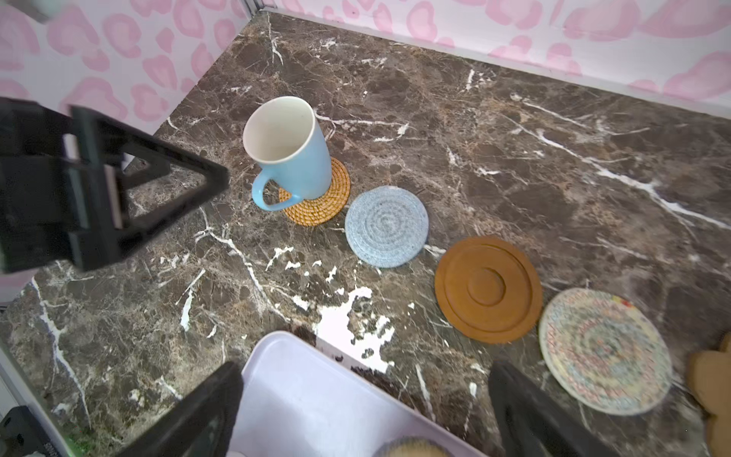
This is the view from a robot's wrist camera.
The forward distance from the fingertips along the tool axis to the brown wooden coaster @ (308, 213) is 26.7 cm.
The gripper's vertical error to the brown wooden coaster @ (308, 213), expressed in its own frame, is 5.7 cm down.
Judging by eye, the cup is 34.0 cm from the camera.
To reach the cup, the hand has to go left.
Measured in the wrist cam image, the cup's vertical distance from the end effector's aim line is 2.6 cm up.
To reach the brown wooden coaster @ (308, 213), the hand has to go left.
